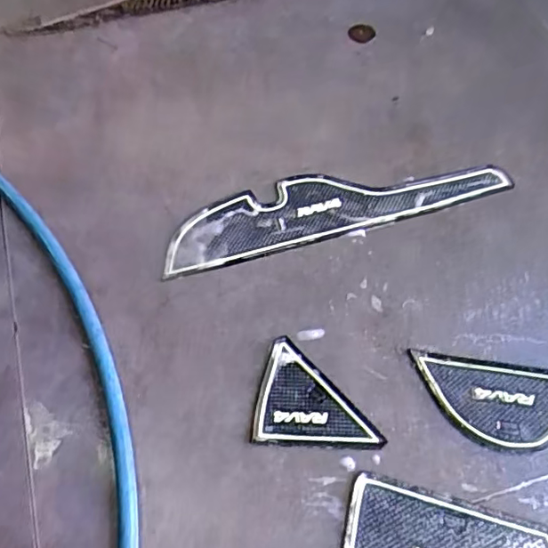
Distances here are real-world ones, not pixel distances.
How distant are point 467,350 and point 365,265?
110 millimetres

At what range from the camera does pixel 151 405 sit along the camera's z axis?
43.5 centimetres

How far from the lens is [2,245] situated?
0.51 meters

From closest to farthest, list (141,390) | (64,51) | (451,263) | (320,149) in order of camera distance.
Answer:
(141,390) → (451,263) → (320,149) → (64,51)

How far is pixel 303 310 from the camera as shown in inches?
18.56

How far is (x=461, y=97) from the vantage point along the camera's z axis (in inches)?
23.82

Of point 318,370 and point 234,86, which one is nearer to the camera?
point 318,370

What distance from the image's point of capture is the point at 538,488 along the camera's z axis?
40.5 centimetres

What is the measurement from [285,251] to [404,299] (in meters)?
0.11

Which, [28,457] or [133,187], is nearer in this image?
[28,457]

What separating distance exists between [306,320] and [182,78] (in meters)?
0.32

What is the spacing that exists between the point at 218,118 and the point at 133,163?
0.10m

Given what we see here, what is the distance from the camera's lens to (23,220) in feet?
1.66

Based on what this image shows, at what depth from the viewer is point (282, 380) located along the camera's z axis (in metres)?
0.44

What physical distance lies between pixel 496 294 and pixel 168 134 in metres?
0.34

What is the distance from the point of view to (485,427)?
42.5cm

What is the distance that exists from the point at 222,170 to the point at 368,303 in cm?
18.8

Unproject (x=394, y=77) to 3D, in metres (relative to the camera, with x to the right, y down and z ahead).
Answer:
(0.128, -0.209, 0.608)

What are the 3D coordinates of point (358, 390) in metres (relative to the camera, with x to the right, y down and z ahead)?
(0.066, 0.090, 0.441)

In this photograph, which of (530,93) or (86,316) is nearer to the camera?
(86,316)

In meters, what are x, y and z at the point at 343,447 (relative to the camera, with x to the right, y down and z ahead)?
(0.051, 0.126, 0.417)

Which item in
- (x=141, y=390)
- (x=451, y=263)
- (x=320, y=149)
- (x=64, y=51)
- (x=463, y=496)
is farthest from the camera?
(x=64, y=51)

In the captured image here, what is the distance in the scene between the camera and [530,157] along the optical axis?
552 millimetres
